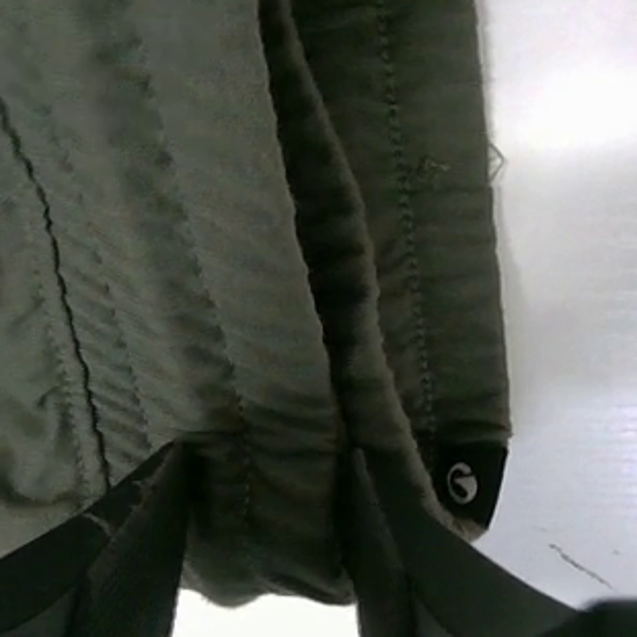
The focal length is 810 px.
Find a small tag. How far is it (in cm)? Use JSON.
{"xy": [471, 467], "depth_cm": 15.5}
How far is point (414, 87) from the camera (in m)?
0.144
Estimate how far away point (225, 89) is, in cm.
12.2
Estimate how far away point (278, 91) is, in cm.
13.8
